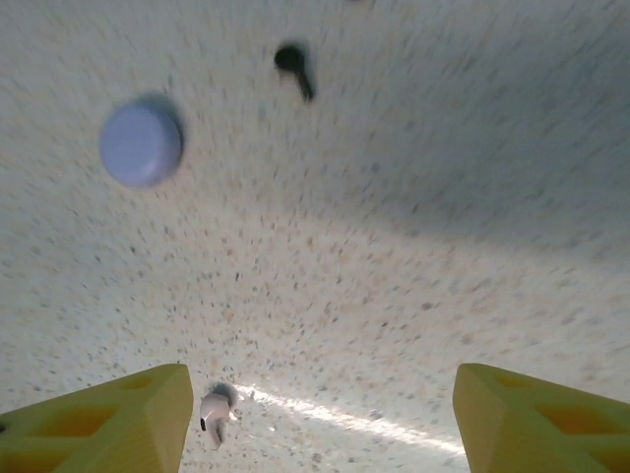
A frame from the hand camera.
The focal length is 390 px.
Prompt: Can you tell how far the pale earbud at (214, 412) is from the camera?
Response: 212 mm

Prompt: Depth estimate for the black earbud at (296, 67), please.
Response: 202 mm

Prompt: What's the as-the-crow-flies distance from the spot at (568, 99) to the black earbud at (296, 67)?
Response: 131 mm

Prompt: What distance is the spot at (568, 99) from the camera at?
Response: 174 mm

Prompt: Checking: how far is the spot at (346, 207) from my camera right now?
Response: 202 mm

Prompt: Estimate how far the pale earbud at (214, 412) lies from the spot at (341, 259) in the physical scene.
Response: 110 mm

